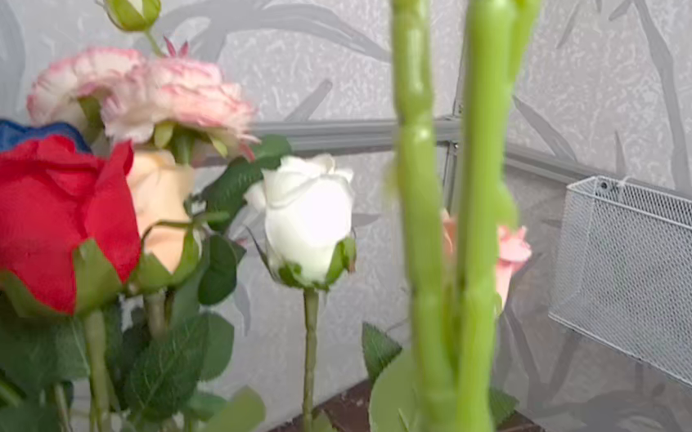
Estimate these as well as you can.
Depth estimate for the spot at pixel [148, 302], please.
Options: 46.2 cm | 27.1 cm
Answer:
27.1 cm
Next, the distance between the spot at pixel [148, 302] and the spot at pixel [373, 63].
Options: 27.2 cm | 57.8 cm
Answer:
57.8 cm
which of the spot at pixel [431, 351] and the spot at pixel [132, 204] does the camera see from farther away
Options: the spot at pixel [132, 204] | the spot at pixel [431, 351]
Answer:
the spot at pixel [132, 204]
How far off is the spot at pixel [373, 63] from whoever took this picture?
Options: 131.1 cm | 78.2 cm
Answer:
78.2 cm
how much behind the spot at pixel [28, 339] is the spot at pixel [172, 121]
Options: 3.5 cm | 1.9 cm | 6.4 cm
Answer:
6.4 cm
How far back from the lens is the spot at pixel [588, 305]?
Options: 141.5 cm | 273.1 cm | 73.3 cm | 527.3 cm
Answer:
73.3 cm
